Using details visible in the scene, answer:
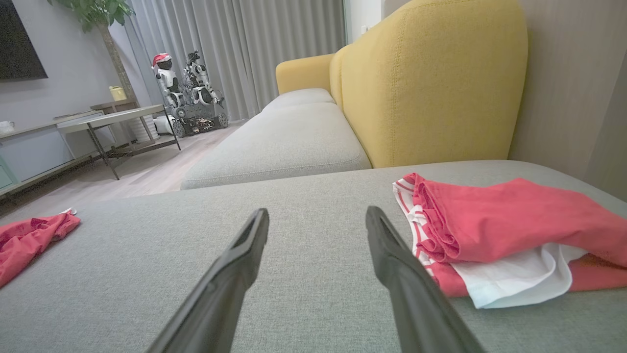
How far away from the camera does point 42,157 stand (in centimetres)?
182.2

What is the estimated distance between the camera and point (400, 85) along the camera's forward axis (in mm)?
511

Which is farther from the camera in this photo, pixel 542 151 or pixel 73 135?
pixel 73 135

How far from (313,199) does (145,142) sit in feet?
11.24

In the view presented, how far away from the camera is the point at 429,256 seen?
224 mm

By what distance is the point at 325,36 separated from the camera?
3.30 metres

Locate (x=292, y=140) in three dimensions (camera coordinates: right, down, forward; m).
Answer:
(-0.069, -0.177, 0.765)

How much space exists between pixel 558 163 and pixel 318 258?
54.7cm

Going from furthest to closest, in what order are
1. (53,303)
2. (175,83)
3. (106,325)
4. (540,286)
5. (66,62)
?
(175,83), (66,62), (53,303), (106,325), (540,286)

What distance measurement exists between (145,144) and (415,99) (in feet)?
10.58

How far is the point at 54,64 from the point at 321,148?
3.17m

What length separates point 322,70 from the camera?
102.90 inches

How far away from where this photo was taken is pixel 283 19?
319.9 centimetres

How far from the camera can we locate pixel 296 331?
19.4 cm

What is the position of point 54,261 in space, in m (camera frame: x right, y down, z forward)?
(-0.363, 0.092, 0.321)

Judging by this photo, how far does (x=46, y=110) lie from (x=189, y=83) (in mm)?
1553

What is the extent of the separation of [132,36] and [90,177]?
2.35 m

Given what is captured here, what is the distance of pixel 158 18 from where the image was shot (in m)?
3.12

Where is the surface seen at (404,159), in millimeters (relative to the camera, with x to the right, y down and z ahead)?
(218, -90, 581)

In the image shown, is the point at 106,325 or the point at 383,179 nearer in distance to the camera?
the point at 106,325

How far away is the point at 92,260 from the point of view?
309 mm

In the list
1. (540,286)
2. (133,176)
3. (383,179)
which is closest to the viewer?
(540,286)

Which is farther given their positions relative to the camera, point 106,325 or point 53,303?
point 53,303
